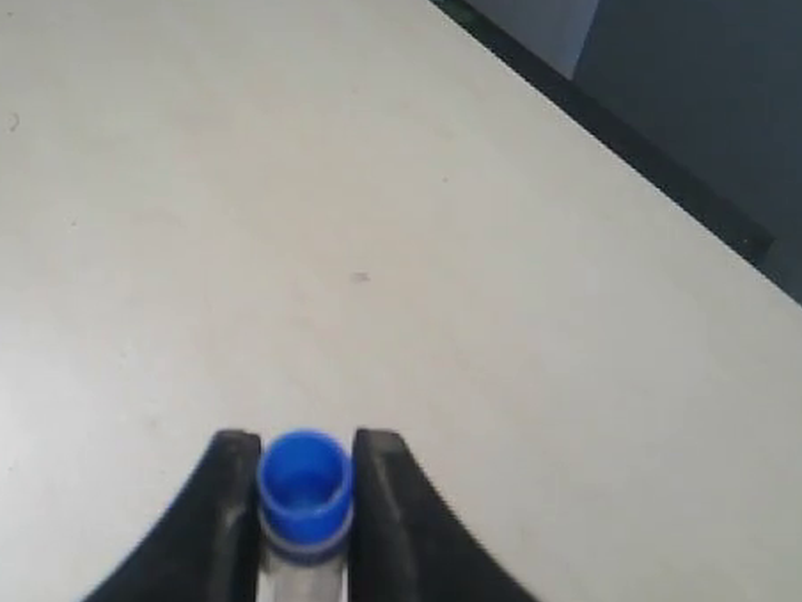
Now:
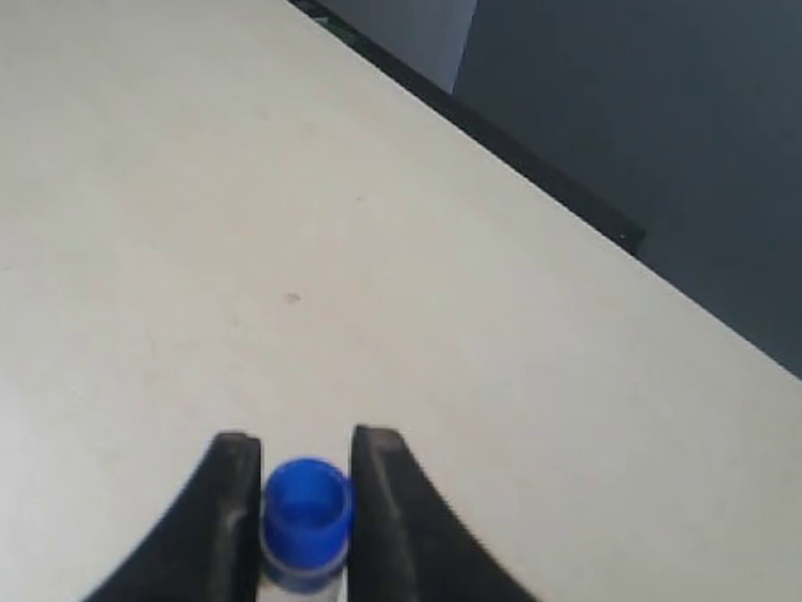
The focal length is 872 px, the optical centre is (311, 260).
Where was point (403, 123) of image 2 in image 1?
[503, 104]
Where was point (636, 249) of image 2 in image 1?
[757, 255]
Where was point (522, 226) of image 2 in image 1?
[622, 222]
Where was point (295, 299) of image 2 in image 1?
[363, 279]
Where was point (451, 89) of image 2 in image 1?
[571, 75]
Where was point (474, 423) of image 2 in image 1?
[542, 429]
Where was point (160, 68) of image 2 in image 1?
[255, 34]
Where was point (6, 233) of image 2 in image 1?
[79, 189]
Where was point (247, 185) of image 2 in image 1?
[328, 158]
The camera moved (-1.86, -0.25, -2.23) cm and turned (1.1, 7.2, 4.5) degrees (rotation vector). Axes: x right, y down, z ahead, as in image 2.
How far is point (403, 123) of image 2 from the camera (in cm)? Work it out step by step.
Match in image 1: (503, 104)
Lens distortion: small
Without the rotation = (503, 104) rotated by (-1.1, -7.2, -4.5) degrees = (378, 114)
Shift in x = 378 − 403 = -25 px
Pixels from centre = 378 − 311 = 67 px
Depth = (focal length × move right − pixels from centre × move ahead) ÷ shift = (872 × (-1.86) − 67 × (-2.23)) ÷ (-25) = (-1621.92 − (-149.41)) ÷ (-25) = -1472.51 ÷ (-25) = 58.9 cm
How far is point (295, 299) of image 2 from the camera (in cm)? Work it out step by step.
Match in image 1: (363, 279)
Lens distortion: small
Without the rotation = (363, 279) rotated by (-1.1, -7.2, -4.5) degrees = (255, 296)
Shift in x = 255 − 295 = -40 px
Pixels from centre = 255 − 311 = -56 px
Depth = (focal length × move right − pixels from centre × move ahead) ÷ shift = (872 × (-1.86) − (-56) × (-2.23)) ÷ (-40) = (-1621.92 − 124.88) ÷ (-40) = -1746.8 ÷ (-40) = 43.7 cm
